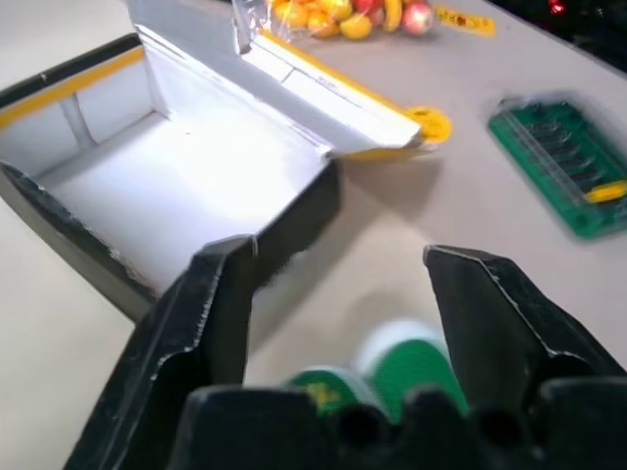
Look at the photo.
Which has the lower depth value, point (113, 168) or point (572, 367)?
point (572, 367)

Point (453, 334) — depth (mm)?
90

What is the distance between the camera and point (21, 113) (mm)?
235

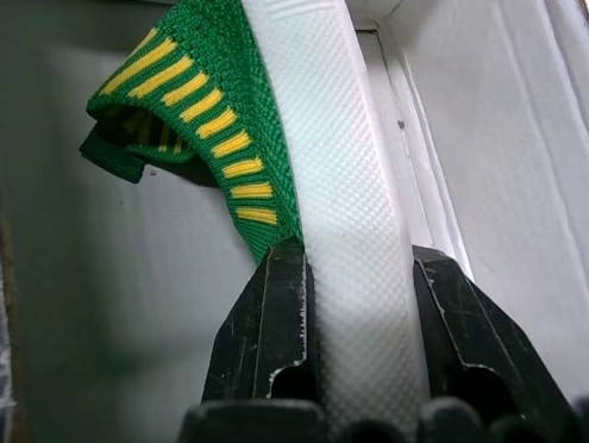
Which has the lower depth value, point (173, 273) or point (363, 79)?
point (363, 79)

Point (419, 362) — depth (mm)?
73

What is the distance between the camera and point (175, 404) (mm)?
108

